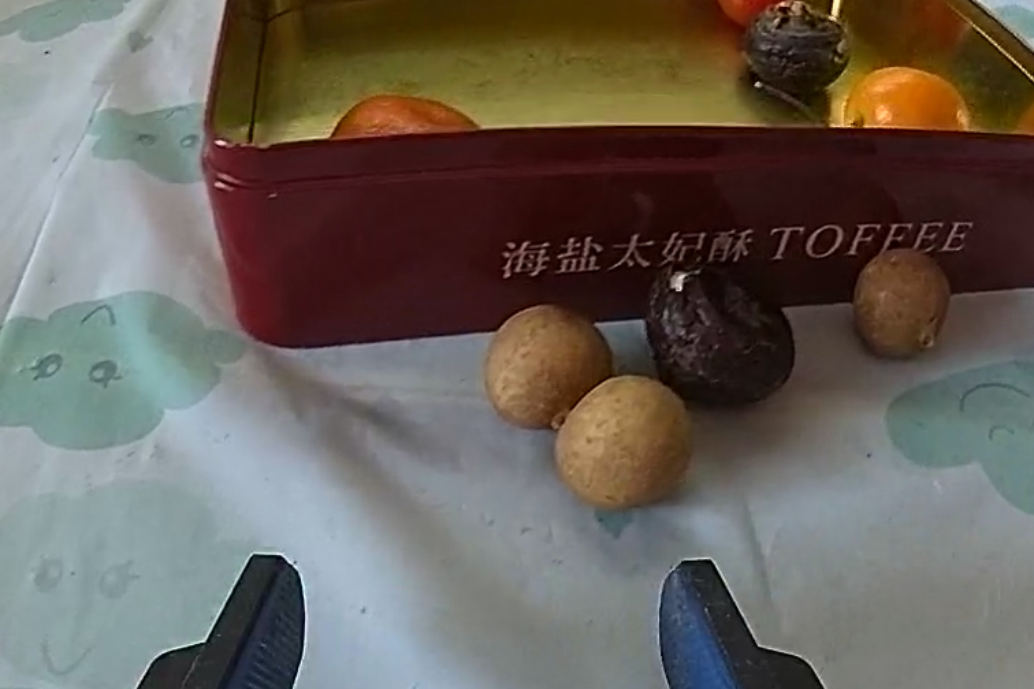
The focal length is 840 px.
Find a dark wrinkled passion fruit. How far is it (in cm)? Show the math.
Position in the image: (720, 347)
Endpoints: (720, 271), (720, 405)
Apparent size = 405 − 271 = 134 px
Real size ≈ 2.7 cm
Distance from the camera = focal length × real size ÷ apparent size = 840 × 2.7 ÷ 134 = 16.9 cm
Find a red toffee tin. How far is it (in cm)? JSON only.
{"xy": [621, 149], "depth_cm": 15.7}
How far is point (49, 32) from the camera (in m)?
0.295
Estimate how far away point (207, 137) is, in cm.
15.2
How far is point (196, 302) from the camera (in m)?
0.189
